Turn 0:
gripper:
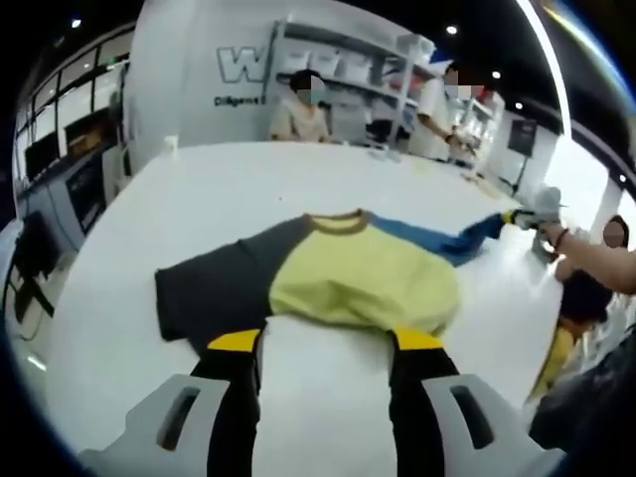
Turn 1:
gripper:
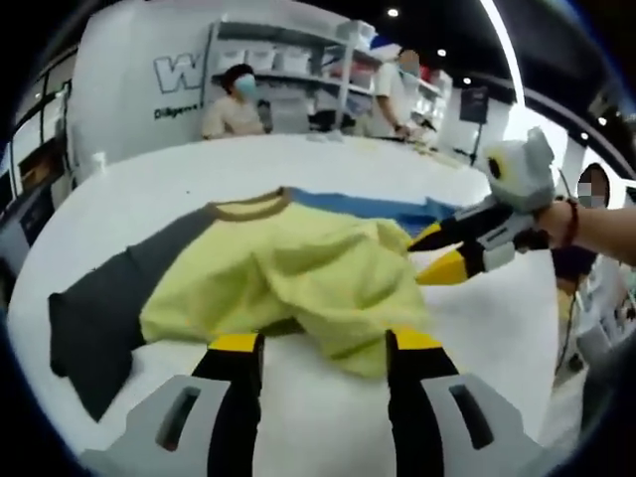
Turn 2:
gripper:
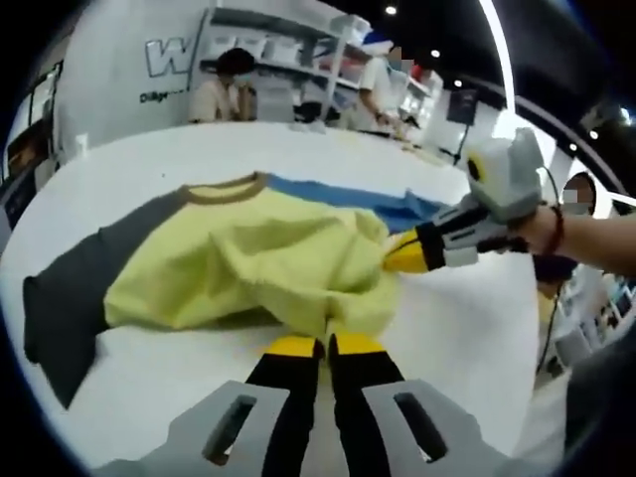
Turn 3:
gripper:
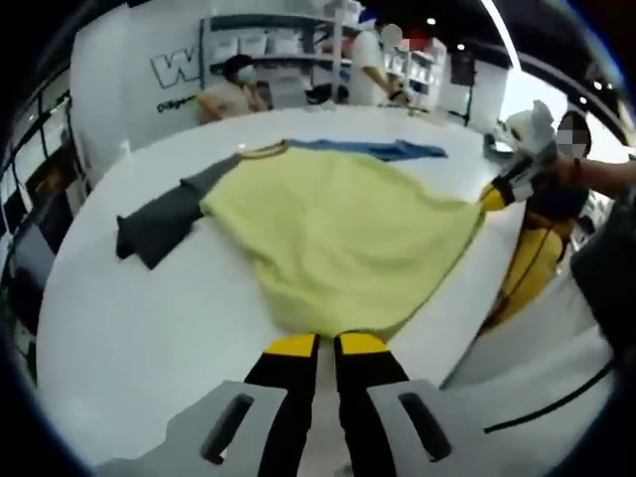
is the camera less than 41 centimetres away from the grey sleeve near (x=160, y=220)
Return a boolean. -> True
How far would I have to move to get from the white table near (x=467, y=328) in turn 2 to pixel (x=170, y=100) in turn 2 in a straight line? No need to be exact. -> 264 centimetres
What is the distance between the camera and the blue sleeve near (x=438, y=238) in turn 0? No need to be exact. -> 43 centimetres
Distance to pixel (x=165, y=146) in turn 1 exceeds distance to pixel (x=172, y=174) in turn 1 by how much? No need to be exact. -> 126 centimetres
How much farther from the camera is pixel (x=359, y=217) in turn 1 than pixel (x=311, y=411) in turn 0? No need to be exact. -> 18 centimetres
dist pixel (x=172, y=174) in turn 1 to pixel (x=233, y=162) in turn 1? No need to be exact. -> 17 centimetres
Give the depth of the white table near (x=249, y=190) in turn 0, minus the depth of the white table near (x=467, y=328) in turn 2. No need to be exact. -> 32 centimetres
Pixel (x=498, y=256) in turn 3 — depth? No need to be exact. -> 21 centimetres
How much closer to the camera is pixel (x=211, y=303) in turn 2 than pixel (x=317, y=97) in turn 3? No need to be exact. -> 201 centimetres
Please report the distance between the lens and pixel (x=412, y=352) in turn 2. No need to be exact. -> 14 centimetres
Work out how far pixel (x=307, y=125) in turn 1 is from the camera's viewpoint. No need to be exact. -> 200 centimetres
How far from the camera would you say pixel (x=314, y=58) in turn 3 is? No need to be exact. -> 171 centimetres
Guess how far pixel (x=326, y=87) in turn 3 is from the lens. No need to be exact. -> 216 centimetres
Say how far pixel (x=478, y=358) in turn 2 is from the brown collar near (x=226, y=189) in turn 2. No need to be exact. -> 38 centimetres
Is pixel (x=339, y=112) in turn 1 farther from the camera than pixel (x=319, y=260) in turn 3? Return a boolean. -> True
